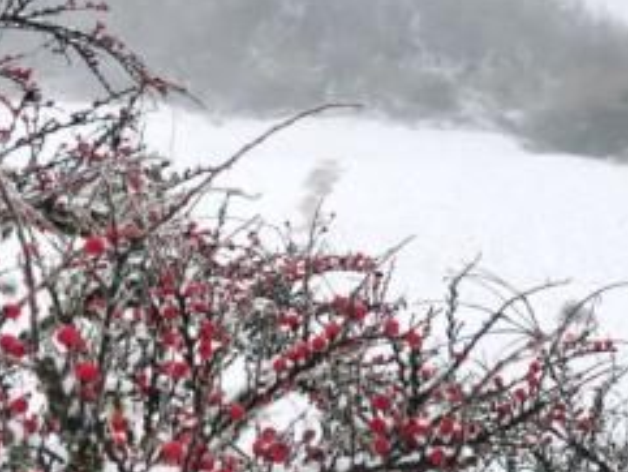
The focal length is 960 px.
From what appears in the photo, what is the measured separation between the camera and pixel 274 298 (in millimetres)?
2699

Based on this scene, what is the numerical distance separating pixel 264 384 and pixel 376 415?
447 mm

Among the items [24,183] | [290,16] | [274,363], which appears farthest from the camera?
[290,16]

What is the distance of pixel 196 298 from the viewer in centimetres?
288

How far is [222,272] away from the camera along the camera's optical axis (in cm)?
342

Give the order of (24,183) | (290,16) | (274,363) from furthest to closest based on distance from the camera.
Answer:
1. (290,16)
2. (24,183)
3. (274,363)

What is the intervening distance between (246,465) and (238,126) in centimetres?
5094

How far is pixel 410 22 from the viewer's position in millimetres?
67397

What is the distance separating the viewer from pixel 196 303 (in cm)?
268

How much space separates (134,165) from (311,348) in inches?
29.6

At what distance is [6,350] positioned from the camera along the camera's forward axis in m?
2.32

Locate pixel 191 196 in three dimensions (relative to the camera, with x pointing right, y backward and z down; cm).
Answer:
(-25, -211, -9)

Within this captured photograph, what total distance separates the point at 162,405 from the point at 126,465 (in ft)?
0.55

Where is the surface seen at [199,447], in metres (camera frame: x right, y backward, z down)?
(-0.27, -2.42, 0.51)

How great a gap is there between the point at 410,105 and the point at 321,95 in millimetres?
5751

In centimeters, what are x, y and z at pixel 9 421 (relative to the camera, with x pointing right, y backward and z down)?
(-73, -252, 45)

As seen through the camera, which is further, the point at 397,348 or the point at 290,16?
the point at 290,16

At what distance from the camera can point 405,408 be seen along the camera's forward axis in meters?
2.81

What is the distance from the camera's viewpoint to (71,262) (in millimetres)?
2149

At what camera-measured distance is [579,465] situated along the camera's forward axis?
4.52 m

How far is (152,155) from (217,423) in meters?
1.69
